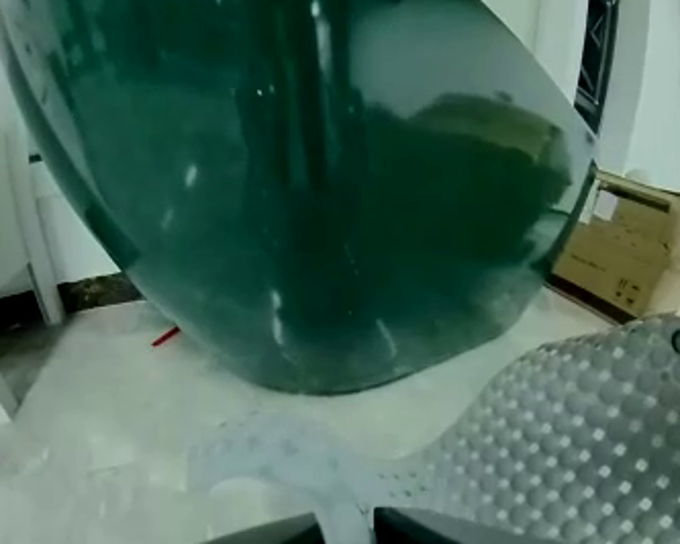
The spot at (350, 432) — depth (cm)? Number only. 41.8
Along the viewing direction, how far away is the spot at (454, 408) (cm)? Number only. 48.0
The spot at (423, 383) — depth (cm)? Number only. 54.2
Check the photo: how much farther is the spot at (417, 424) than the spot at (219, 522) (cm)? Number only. 17.3
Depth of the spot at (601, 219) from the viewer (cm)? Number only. 98.4
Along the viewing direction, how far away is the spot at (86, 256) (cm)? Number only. 72.1
